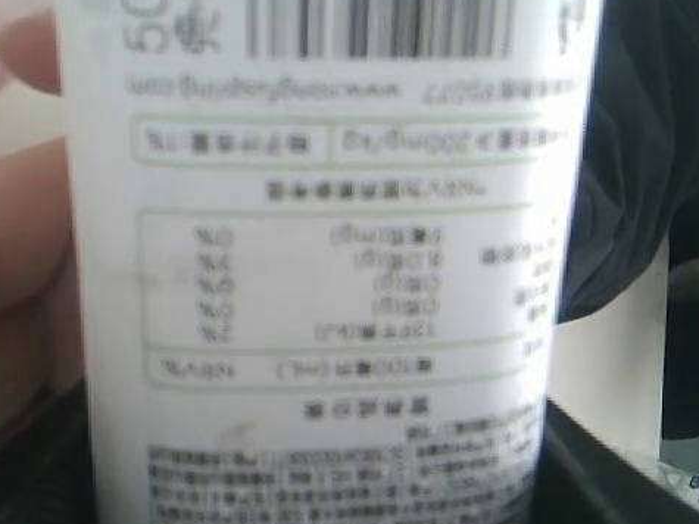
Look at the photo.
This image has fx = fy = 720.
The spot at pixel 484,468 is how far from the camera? 8.1 cm
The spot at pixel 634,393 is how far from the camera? 59.4 cm
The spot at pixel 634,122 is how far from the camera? 29.6 cm
